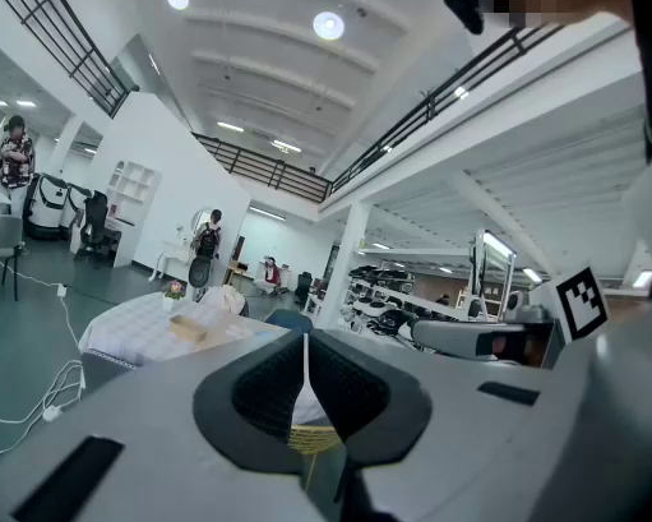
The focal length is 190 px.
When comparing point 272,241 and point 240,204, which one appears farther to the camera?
point 272,241

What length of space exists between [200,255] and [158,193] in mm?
1925

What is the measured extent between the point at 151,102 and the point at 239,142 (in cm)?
495.9

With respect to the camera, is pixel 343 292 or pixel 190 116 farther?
pixel 190 116

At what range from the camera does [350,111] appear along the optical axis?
200.63 inches

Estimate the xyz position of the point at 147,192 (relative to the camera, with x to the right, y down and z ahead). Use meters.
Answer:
(-3.275, -1.204, 2.511)

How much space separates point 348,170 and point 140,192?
4685mm

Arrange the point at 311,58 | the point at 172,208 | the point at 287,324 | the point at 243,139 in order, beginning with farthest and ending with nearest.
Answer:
the point at 243,139, the point at 311,58, the point at 172,208, the point at 287,324

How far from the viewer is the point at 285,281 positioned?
5.95 metres

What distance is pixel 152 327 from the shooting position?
1.939 ft

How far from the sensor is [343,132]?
5420 millimetres

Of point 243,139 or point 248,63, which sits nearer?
point 248,63

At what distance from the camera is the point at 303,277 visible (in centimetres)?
600.5

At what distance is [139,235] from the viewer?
265.5 cm

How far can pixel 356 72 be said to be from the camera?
12.090 ft

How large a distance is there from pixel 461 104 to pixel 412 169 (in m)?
0.81

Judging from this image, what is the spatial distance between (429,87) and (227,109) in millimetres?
7099

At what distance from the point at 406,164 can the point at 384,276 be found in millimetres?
1299

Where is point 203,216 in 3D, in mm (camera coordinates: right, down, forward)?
(-2254, -794, 3052)

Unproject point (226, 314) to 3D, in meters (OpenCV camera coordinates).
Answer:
(-0.597, 0.342, 1.074)

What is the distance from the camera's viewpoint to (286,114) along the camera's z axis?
5.44 metres

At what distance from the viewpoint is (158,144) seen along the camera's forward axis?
2540 millimetres

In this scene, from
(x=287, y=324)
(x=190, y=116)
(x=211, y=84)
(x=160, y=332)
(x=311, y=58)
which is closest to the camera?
(x=160, y=332)
